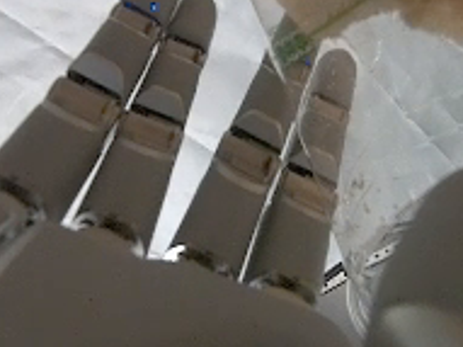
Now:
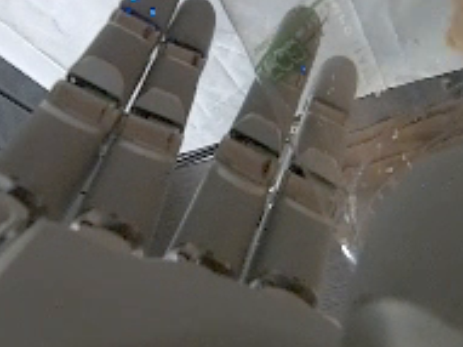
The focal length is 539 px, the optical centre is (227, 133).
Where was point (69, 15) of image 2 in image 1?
hidden
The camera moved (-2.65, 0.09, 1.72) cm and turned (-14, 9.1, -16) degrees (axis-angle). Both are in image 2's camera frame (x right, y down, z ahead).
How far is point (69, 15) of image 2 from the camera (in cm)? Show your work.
In image 1: hidden, so can't triangulate
Depth by eye ~ 79.2 cm
